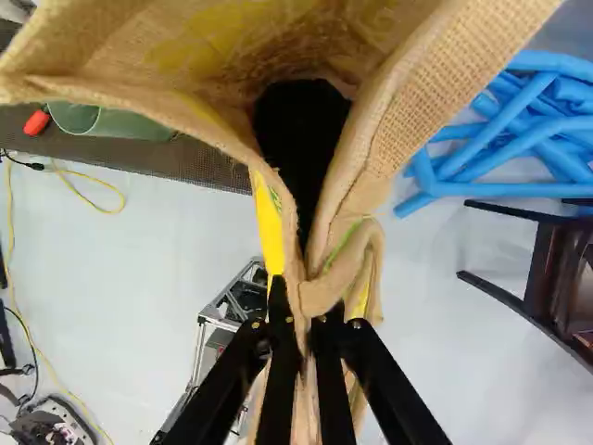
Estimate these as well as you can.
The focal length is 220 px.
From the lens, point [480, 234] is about 104 centimetres away.
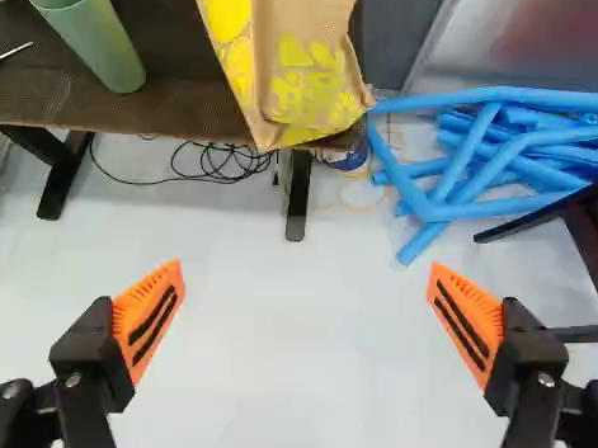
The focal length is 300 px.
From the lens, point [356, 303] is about 104 centimetres away.
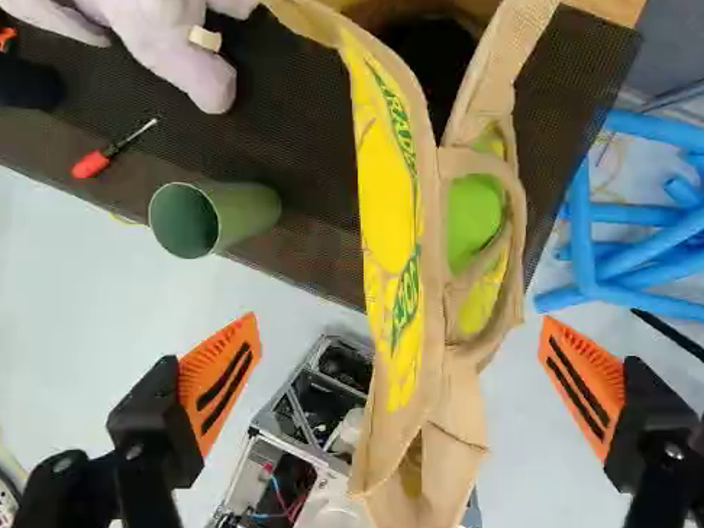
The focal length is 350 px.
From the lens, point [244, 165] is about 56 centimetres away.
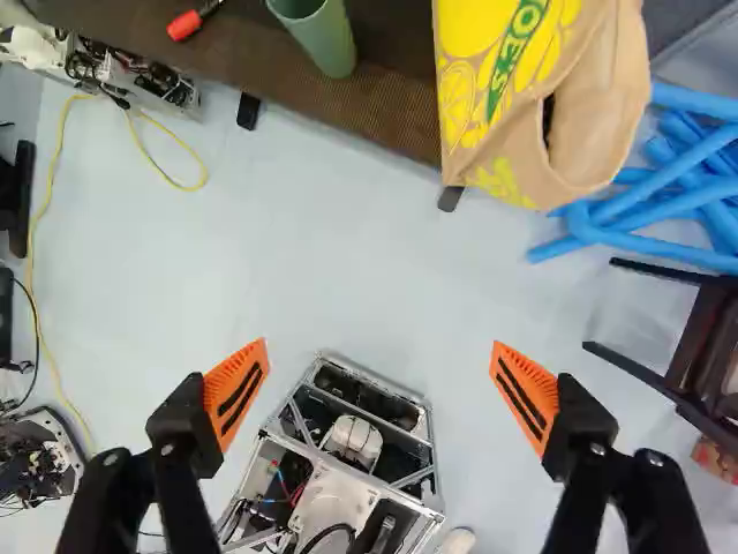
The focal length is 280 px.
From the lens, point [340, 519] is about 69 centimetres away.
